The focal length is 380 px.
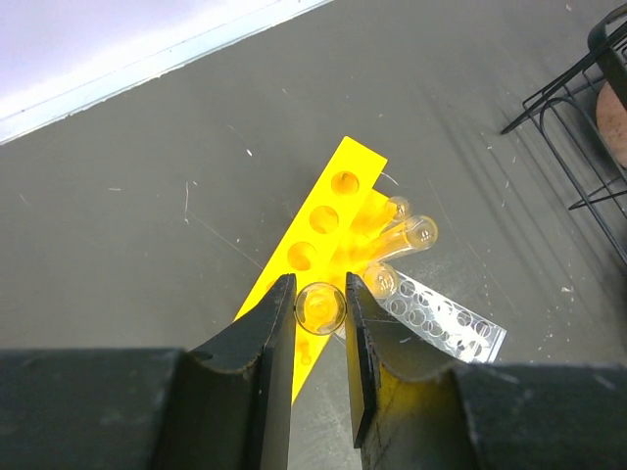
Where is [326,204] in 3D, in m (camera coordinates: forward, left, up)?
(0.289, -0.006, 0.024)

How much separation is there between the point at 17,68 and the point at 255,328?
16.23 inches

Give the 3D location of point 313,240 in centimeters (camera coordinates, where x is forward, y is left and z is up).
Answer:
(28.4, 0.4, -0.4)

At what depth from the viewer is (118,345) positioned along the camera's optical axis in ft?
1.15

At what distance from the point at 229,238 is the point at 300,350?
0.412 feet

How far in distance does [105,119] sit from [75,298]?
180mm

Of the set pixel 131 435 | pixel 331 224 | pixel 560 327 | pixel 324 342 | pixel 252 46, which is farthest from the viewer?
pixel 252 46

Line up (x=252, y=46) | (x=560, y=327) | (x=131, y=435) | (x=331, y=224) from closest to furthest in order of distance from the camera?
(x=131, y=435) < (x=331, y=224) < (x=560, y=327) < (x=252, y=46)

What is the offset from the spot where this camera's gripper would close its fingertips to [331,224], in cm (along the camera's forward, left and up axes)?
(14.0, -0.9, 2.7)

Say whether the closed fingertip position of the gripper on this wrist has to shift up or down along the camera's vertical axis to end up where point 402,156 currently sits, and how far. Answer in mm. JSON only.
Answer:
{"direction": "up", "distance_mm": 101}

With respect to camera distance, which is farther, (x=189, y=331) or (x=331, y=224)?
(x=189, y=331)

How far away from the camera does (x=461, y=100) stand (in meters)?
0.41

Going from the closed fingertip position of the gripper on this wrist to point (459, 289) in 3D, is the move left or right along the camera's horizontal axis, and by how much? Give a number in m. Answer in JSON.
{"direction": "right", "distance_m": 0.139}

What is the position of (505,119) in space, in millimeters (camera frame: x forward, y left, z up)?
(409, -201, 125)

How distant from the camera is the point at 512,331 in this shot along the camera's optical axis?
0.37m

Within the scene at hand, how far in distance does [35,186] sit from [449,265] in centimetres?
41.5

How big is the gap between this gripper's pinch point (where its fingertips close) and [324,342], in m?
0.22

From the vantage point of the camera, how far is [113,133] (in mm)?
385

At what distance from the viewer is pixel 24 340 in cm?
34.7

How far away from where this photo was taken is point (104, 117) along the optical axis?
38.7 cm

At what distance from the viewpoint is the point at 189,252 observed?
0.37 meters

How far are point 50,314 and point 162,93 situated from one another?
0.24 metres

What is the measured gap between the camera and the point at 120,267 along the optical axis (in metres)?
0.36

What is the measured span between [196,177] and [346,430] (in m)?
0.28

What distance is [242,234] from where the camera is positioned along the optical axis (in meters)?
0.37

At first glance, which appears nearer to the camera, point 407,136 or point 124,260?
point 124,260

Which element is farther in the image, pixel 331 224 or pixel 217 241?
pixel 217 241
